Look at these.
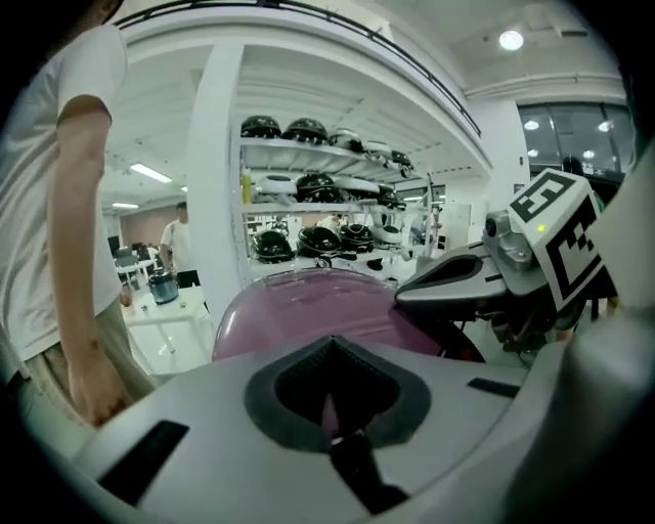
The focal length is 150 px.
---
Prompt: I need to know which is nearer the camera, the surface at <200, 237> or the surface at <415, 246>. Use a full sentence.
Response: Of the surface at <415, 246> and the surface at <200, 237>, the one nearer the lens is the surface at <200, 237>.

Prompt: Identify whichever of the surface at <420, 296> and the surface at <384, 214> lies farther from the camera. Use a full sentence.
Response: Between the surface at <384, 214> and the surface at <420, 296>, the one that lies farther from the camera is the surface at <384, 214>.

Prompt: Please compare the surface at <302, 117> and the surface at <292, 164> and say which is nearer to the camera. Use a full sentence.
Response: Out of the surface at <302, 117> and the surface at <292, 164>, closest to the camera is the surface at <292, 164>.

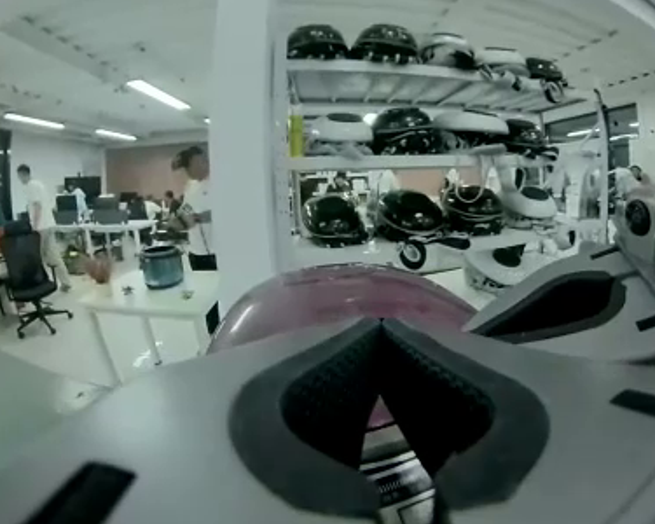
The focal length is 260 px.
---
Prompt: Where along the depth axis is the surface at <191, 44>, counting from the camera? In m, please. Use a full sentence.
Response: The surface at <191, 44> has a depth from the camera of 2.07 m.

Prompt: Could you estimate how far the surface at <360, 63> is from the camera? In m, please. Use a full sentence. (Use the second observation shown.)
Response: The surface at <360, 63> lies at roughly 0.89 m from the camera.

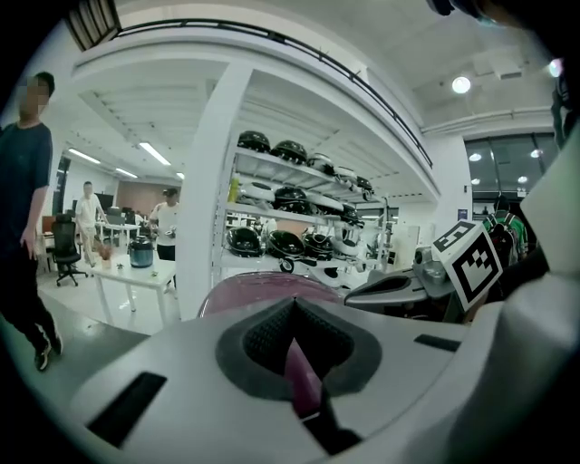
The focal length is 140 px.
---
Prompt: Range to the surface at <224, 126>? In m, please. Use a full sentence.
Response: Seen from the camera, the surface at <224, 126> lies at a depth of 0.72 m.

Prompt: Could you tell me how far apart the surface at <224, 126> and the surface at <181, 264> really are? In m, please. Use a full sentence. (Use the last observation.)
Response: A string stretched from the surface at <224, 126> to the surface at <181, 264> would measure 0.92 m.

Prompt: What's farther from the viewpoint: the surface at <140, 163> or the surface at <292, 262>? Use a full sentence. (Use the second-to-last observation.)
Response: From the camera's viewpoint, the farther of the surface at <140, 163> and the surface at <292, 262> is the surface at <140, 163>.

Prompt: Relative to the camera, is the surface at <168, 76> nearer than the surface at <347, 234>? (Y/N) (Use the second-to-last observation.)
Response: N.

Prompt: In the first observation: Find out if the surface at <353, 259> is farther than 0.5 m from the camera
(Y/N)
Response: Y.

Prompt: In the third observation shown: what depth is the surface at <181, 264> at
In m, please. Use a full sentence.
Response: The z-distance from the camera to the surface at <181, 264> is 0.70 m.

